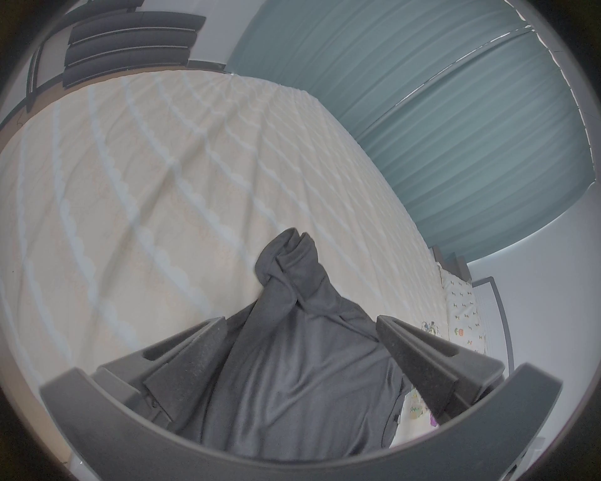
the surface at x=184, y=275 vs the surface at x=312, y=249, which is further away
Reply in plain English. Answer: Of the two, the surface at x=184, y=275 and the surface at x=312, y=249, the farther is the surface at x=312, y=249.
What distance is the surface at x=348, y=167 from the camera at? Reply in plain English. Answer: Measured from the camera, the surface at x=348, y=167 is 570 mm away.
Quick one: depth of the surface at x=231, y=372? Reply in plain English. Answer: The surface at x=231, y=372 sits 126 mm from the camera.
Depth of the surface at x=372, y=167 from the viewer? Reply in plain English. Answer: From the lens, the surface at x=372, y=167 is about 868 mm away.
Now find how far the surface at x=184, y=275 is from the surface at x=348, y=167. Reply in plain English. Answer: The surface at x=348, y=167 and the surface at x=184, y=275 sit about 609 mm from each other.
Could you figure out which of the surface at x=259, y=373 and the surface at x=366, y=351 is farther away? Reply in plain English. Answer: Comparing the surface at x=366, y=351 and the surface at x=259, y=373, the more distant object is the surface at x=366, y=351.
